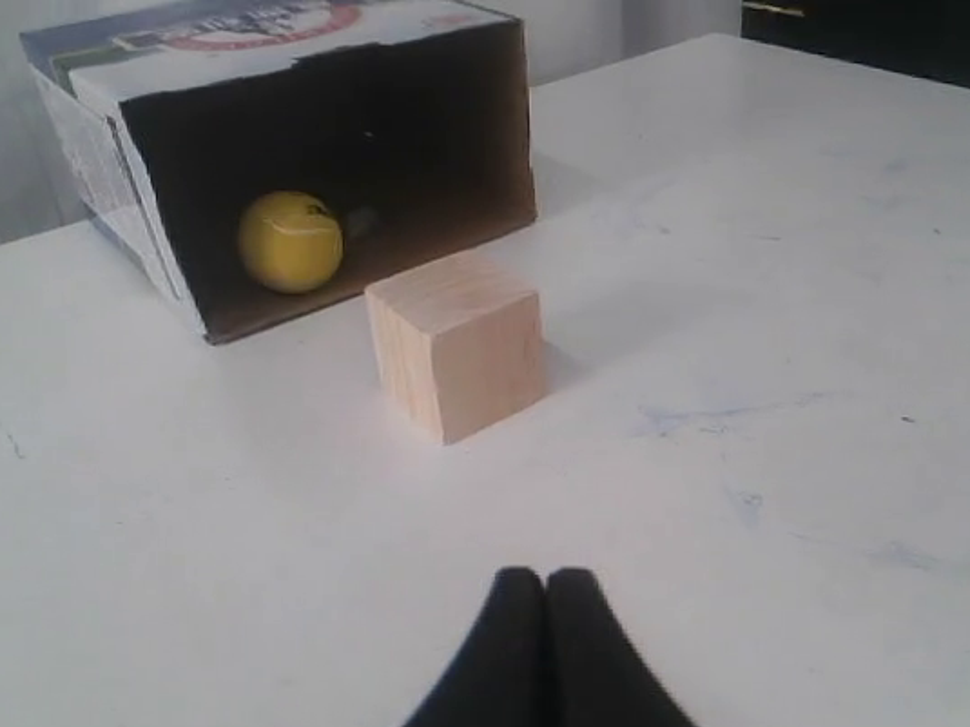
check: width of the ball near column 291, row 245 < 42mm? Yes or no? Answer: no
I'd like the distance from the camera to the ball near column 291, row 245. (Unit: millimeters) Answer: Estimated at 492mm.
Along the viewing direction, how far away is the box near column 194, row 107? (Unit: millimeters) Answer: About 436mm.
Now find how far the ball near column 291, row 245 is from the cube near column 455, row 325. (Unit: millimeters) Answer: About 154mm apart.
